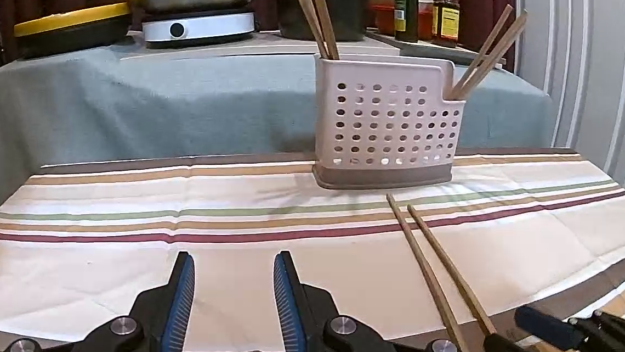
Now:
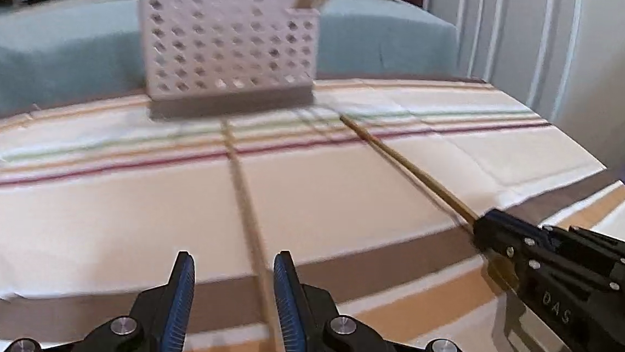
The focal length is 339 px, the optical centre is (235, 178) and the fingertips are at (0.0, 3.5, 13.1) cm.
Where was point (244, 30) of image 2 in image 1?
[410, 116]
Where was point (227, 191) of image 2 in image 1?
[410, 262]
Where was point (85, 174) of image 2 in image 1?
[275, 237]
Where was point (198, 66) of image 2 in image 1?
[369, 145]
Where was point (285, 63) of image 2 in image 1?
[436, 146]
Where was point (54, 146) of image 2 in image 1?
[234, 205]
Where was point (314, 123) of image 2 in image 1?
[456, 200]
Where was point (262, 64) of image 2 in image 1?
[419, 146]
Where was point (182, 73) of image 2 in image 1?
[356, 149]
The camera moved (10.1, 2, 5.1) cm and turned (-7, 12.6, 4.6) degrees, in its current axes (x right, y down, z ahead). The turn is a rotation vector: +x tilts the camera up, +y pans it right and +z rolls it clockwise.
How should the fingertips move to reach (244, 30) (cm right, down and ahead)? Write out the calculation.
In image 1: (410, 116)
Lens distortion: too large to triangulate
Estimated depth ≈ 30.8 cm
Right of the camera ≈ 1.0 cm
Down from the camera ≈ -14.4 cm
From the fingertips = (right, down, depth) − fingertips = (1.0, -14.4, 30.8) − (0.0, 3.5, 13.1) = (1.0, -17.9, 17.7) cm
Between the fingers? no
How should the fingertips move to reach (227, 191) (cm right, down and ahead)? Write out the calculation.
In image 1: (410, 262)
Lens distortion: too large to triangulate
Estimated depth ≈ 24.5 cm
Right of the camera = (x − centre x) × depth / focal length = (227 − 235) × 24.5 / 339 = -0.6 cm
Down from the camera = (y − centre y) × depth / focal length = (191 − 178) × 24.5 / 339 = 0.9 cm
From the fingertips = (right, down, depth) − fingertips = (-0.6, 0.9, 24.5) − (0.0, 3.5, 13.1) = (-0.6, -2.6, 11.4) cm
Between the fingers? no
